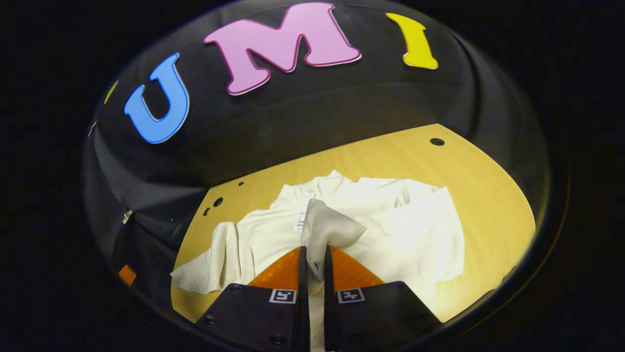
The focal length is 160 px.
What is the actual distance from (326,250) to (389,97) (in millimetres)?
527

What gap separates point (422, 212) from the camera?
235 millimetres

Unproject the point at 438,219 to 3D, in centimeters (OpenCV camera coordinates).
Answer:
(22.4, 8.0, 20.6)

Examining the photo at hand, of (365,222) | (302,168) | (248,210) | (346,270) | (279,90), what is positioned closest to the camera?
(346,270)

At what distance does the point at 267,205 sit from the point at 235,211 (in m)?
0.131

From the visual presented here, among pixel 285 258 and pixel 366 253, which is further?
pixel 366 253

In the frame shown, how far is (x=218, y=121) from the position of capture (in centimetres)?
39.2

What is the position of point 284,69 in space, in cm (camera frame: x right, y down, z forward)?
(-7.4, -32.3, 30.6)

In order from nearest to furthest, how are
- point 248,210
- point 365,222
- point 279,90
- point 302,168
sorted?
point 365,222 < point 279,90 < point 248,210 < point 302,168

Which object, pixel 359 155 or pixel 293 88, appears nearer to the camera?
pixel 293 88

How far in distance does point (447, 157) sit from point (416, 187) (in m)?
0.223

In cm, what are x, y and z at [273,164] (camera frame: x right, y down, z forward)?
(-15.4, -6.8, 59.2)

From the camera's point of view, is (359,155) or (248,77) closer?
(248,77)

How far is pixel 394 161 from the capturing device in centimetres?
41.1

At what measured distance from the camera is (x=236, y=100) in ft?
1.156

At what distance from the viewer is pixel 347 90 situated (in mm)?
382

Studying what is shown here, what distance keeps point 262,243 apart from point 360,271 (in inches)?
11.50

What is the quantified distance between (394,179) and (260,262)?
14.59 inches

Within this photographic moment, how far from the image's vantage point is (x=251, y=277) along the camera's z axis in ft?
0.786

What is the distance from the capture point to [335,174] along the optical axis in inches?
17.25

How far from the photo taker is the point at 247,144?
491mm

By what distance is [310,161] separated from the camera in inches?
21.81

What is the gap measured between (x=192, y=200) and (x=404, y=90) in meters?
1.041
